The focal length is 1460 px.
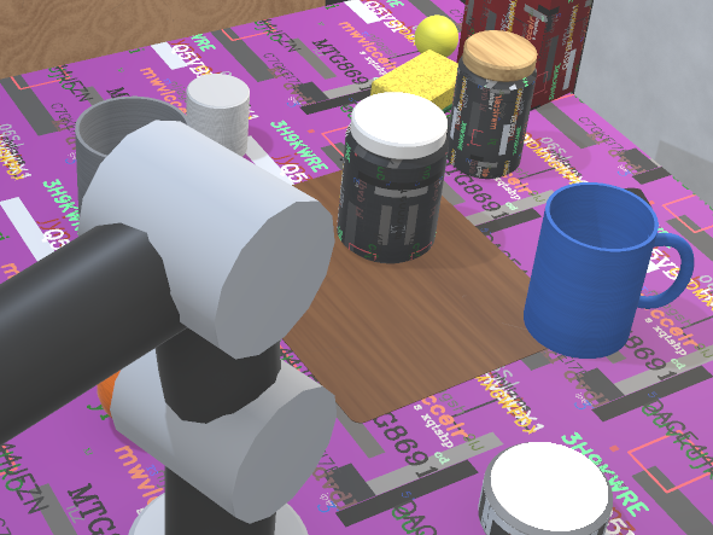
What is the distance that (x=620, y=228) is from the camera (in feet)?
3.657

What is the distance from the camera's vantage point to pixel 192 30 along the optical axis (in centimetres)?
171.2

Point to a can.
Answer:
[544,502]

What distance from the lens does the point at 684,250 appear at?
1.084 meters

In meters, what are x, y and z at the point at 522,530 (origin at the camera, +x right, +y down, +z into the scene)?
(0.105, 0.166, 0.927)

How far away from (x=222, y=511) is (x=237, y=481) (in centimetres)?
6.3

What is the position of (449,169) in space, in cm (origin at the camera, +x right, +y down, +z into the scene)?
(8.1, -8.6, 128.1)

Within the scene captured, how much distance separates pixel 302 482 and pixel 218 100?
479 mm

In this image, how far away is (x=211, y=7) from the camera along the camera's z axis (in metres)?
1.707

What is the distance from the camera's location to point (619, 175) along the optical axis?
4.250ft

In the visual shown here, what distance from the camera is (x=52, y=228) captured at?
1.171 meters

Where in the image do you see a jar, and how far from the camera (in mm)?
[392, 178], 1111 mm

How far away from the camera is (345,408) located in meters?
1.041

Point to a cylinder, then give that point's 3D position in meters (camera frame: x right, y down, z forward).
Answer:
[220,110], at (-0.114, -0.131, 1.220)

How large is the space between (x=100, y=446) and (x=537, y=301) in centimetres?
34.1

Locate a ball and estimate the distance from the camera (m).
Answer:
[437,35], 1.390 m

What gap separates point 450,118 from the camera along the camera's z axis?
1.265 meters

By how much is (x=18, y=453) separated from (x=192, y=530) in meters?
0.196
